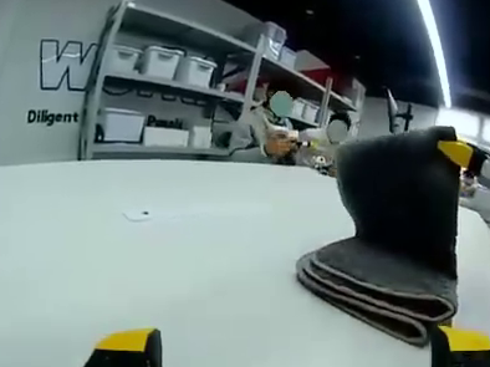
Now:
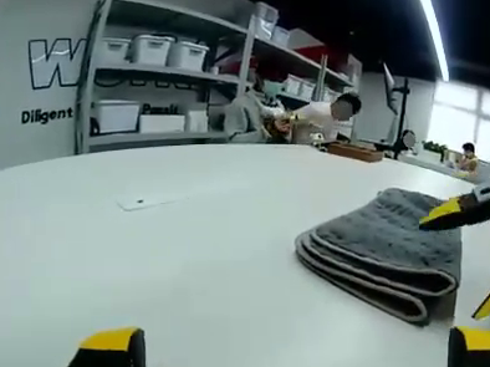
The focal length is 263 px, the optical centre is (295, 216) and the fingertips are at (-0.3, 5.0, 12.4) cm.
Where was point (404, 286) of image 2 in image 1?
[404, 311]
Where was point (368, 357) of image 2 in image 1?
out of view
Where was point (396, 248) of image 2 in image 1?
[395, 273]
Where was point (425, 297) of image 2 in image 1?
[425, 322]
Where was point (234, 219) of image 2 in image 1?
[238, 238]
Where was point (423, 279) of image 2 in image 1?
[422, 304]
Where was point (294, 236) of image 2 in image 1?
[295, 259]
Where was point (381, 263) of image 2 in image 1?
[380, 288]
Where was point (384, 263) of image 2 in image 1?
[384, 288]
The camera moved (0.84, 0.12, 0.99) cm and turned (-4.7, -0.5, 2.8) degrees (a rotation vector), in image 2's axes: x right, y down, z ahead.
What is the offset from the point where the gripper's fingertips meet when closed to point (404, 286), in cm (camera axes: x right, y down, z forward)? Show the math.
Same point in image 1: (404, 311)
Lens distortion: too large to triangulate
Depth ≈ 20.4 cm
Right of the camera ≈ 9.2 cm
Down from the camera ≈ 5.9 cm
From the fingertips = (right, down, depth) − fingertips = (9.2, 5.9, 20.4) − (-0.3, 5.0, 12.4) = (9.5, 0.9, 8.0) cm
Between the fingers? no
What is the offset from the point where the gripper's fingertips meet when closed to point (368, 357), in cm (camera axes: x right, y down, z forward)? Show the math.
Same point in image 1: out of view, so can't triangulate
Depth ≈ 15.2 cm
Right of the camera ≈ 4.9 cm
Down from the camera ≈ 9.3 cm
From the fingertips = (right, down, depth) − fingertips = (4.9, 9.3, 15.2) − (-0.3, 5.0, 12.4) = (5.2, 4.3, 2.8) cm
Between the fingers? no
